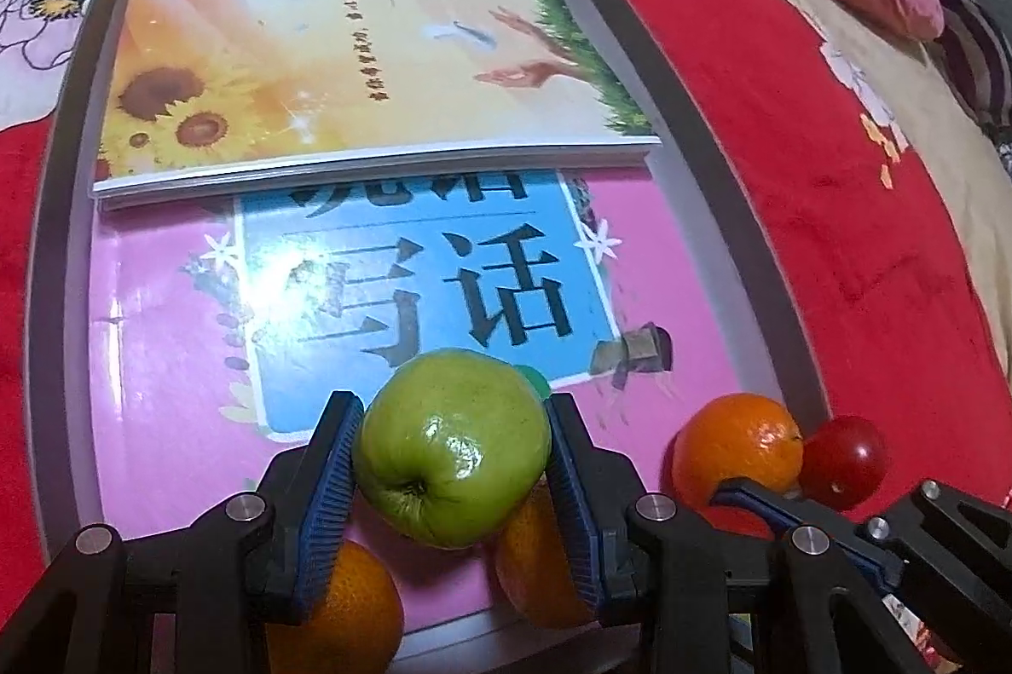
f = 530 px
Someone told to hand over the left one of the tomato at 843,456 and the green apple at 450,448, as seen in this photo, gives the tomato at 843,456. Was that wrong?
yes

If a spotlight sweeping sideways lit the tomato at 843,456 first and then the green apple at 450,448, which way was it moving, right or left?
left

